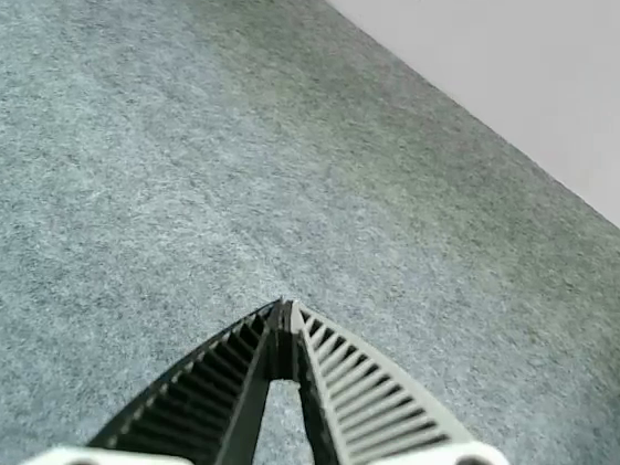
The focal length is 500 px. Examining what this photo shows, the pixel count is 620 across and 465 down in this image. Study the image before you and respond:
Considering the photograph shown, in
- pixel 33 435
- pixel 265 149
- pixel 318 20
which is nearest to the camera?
pixel 33 435

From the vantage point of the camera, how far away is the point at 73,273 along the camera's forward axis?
20.8 centimetres

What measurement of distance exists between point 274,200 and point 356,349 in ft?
0.591

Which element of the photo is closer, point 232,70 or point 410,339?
point 410,339

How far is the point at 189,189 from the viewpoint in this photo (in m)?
0.265

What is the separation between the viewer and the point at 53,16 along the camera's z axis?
1.079 ft

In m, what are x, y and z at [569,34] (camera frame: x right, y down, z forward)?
(0.203, -0.154, 0.393)

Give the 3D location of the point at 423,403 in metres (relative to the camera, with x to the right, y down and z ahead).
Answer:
(0.021, 0.031, 0.090)

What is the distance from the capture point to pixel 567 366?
0.887 feet

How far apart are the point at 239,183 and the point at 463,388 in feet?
0.517

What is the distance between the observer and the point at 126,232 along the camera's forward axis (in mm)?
231

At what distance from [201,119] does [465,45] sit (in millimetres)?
269

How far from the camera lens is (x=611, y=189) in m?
0.398

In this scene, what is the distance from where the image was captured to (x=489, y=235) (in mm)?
328

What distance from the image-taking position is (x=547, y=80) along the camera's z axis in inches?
16.32

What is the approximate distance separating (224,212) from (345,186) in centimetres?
8.6

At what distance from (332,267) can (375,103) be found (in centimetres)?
18.7

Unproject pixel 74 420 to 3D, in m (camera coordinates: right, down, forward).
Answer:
(-0.081, 0.064, 0.171)

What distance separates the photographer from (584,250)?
13.94 inches

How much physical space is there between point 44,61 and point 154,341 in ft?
0.645

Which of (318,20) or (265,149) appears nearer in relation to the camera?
(265,149)

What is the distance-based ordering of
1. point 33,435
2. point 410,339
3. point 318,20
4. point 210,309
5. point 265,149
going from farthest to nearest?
point 318,20 > point 265,149 > point 410,339 > point 210,309 > point 33,435

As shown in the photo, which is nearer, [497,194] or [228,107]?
[228,107]
